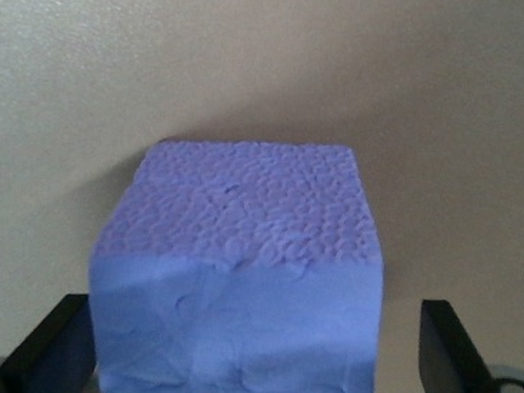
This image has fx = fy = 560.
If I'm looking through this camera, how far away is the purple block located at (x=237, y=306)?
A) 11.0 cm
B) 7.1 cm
A
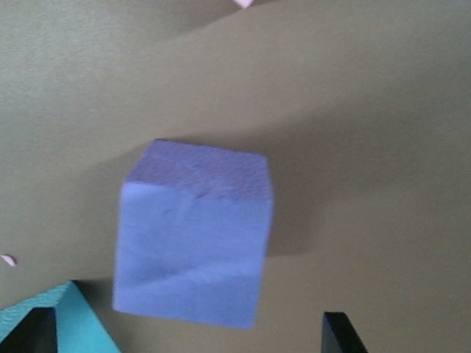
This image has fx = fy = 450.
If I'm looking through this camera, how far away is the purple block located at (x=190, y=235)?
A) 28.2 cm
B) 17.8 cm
B
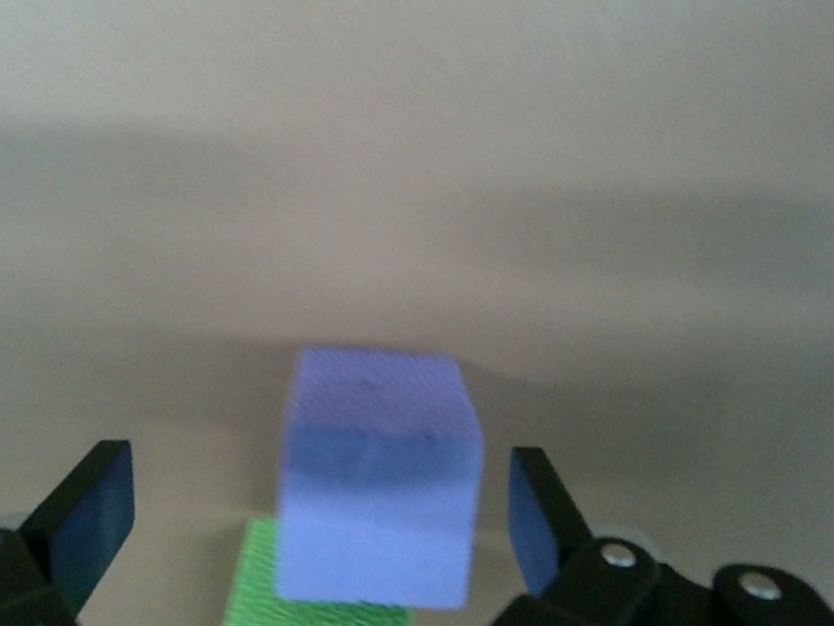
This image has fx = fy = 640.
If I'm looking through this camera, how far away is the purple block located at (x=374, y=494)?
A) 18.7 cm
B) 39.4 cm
A
